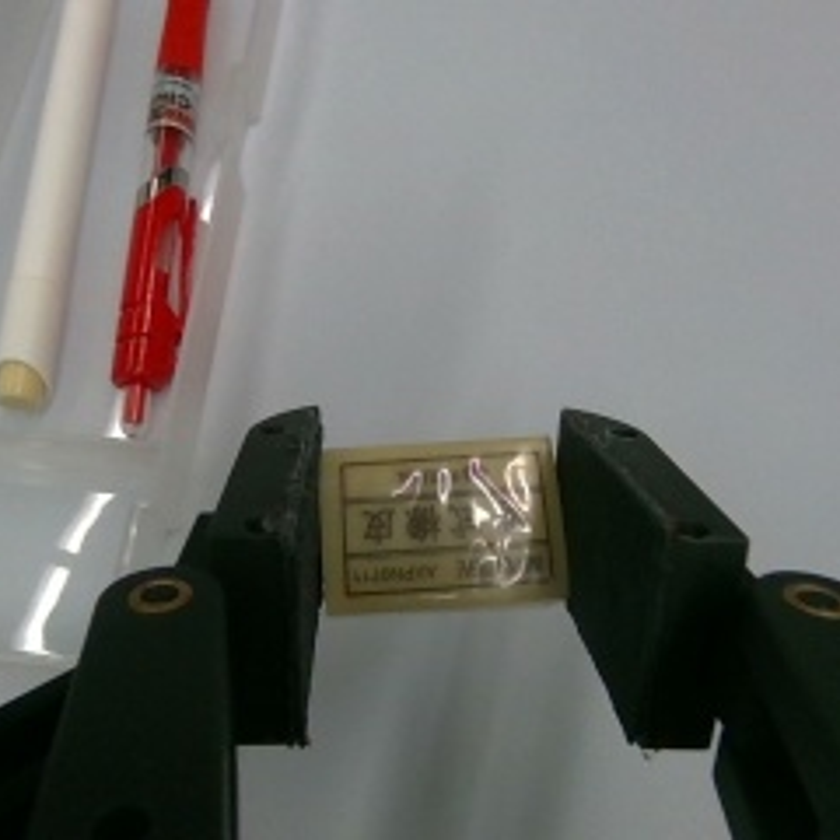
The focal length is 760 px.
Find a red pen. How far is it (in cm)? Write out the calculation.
Pixel: (162, 211)
Opposite edges: (137, 208), (196, 217)
Size in pixels = √((196 − 137)² + (217 − 208)²) = 60 px
Actual size ≈ 1.3 cm
Distance = focal length × actual size ÷ size in pixels = 760 × 1.3 ÷ 60 = 16.5 cm
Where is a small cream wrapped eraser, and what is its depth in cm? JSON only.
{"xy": [439, 526], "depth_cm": 9.6}
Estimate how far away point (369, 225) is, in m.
0.185
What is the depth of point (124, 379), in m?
0.163
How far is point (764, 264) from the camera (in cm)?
17.4
